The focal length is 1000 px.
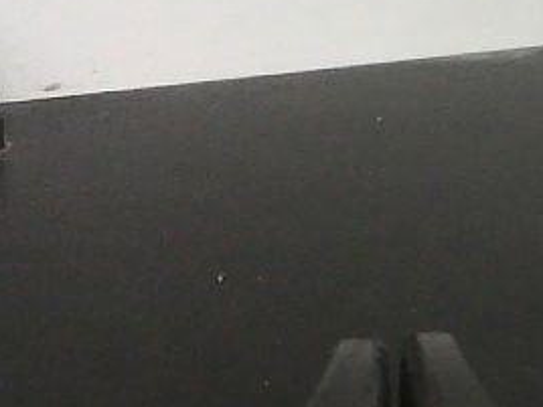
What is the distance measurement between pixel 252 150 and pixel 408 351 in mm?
627

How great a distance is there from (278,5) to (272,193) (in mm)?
257

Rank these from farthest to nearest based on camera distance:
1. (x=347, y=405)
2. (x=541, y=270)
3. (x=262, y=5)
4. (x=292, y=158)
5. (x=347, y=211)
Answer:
1. (x=262, y=5)
2. (x=292, y=158)
3. (x=347, y=211)
4. (x=541, y=270)
5. (x=347, y=405)

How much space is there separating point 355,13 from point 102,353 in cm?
50.1

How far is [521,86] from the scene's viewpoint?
35.61 inches

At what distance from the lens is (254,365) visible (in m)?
0.495

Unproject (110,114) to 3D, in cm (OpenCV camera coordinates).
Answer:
(-12.3, -6.9, 78.6)

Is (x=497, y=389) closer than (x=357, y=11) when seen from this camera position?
Yes

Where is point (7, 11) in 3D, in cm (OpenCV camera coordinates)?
(-19.5, -14.4, 76.8)

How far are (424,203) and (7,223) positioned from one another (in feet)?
0.863

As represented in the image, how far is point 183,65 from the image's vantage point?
85.1 centimetres

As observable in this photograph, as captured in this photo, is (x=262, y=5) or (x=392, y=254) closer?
(x=392, y=254)

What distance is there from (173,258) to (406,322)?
143mm

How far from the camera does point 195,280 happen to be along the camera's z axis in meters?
0.564

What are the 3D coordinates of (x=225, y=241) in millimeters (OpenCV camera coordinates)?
(-27, 23, 608)

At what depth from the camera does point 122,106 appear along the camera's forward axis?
0.801m

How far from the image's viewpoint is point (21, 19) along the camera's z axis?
2.540 ft

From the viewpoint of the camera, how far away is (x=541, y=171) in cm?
72.8

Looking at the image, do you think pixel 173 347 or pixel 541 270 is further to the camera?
pixel 541 270

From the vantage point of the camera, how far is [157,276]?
56.8cm

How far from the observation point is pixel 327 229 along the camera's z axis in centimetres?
62.7

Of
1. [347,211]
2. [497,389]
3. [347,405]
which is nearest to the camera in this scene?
[347,405]

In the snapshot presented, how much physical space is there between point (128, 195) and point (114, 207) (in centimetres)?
1.9
